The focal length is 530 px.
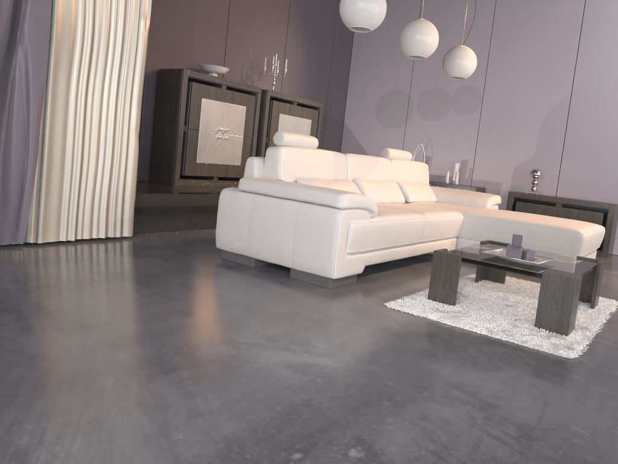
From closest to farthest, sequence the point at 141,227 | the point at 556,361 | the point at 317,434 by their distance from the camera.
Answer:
the point at 317,434
the point at 556,361
the point at 141,227

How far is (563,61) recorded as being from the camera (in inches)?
239

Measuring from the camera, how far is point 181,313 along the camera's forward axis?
225cm

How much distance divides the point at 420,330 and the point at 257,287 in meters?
0.88

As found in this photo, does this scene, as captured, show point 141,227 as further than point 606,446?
Yes

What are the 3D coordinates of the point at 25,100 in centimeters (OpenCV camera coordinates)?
(-156, -58, 294)

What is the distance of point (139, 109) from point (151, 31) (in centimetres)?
166

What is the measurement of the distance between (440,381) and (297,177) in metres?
1.98

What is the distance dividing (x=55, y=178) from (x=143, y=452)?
2462 millimetres

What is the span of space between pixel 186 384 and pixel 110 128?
2375 mm

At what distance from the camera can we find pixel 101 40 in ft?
11.1

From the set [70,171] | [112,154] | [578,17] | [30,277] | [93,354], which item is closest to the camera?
[93,354]

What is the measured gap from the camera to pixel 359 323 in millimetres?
2369

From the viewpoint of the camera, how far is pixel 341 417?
1.49m

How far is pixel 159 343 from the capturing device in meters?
1.89

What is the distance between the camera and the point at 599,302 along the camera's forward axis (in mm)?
3257

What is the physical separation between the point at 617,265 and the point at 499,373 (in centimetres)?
380

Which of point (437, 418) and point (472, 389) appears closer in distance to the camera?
point (437, 418)

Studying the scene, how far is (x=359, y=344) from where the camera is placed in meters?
2.10

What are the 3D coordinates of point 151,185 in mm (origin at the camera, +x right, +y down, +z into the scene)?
(-1389, -175, 4723)

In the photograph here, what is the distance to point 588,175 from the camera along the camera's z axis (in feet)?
19.5

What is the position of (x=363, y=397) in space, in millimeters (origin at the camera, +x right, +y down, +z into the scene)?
(167, 584, 1631)

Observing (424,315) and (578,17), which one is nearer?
(424,315)
